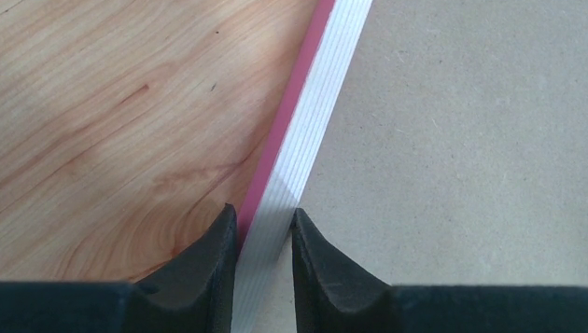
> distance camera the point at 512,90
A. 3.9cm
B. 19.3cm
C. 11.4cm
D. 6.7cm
B
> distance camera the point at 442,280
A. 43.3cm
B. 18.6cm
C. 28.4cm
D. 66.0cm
B
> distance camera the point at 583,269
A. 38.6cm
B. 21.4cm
B
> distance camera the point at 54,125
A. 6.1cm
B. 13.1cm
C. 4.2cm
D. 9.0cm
B
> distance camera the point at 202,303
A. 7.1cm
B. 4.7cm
A
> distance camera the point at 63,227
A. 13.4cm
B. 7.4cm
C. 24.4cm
A
